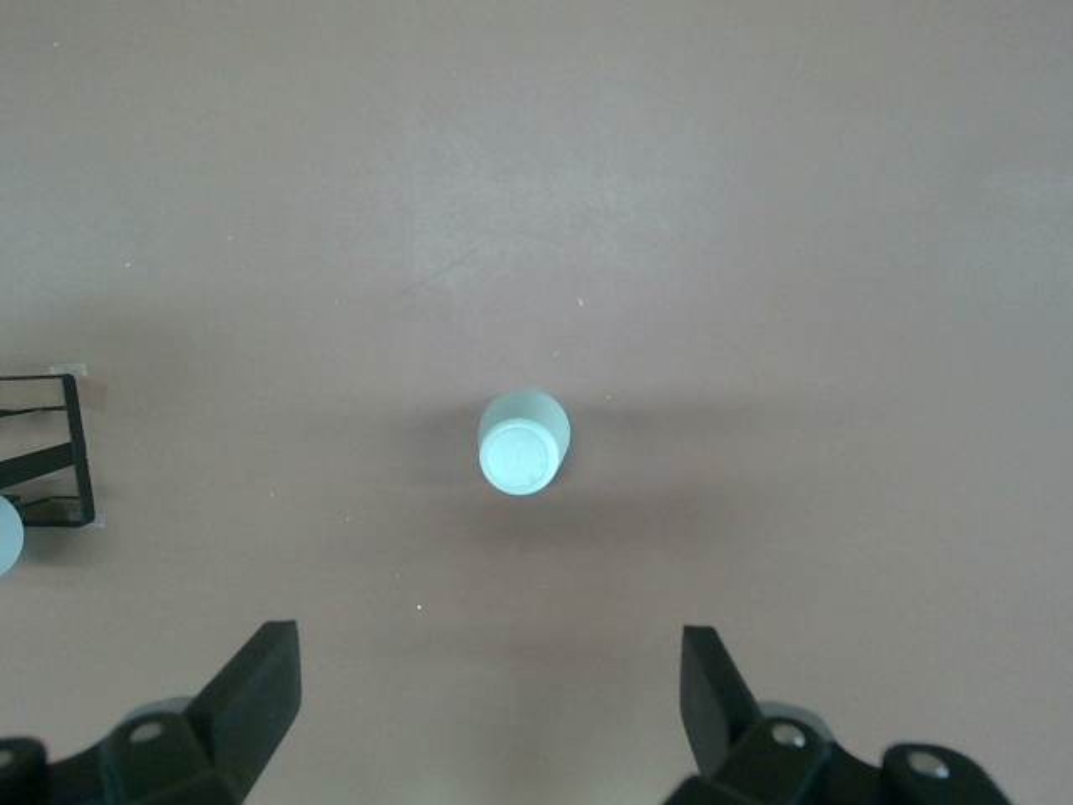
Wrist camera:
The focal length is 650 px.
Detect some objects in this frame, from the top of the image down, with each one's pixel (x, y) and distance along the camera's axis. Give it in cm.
light blue cup: [523, 435]; 45.4 cm
black metal rack: [77, 508]; 55.7 cm
light blue cup: [10, 524]; 48.6 cm

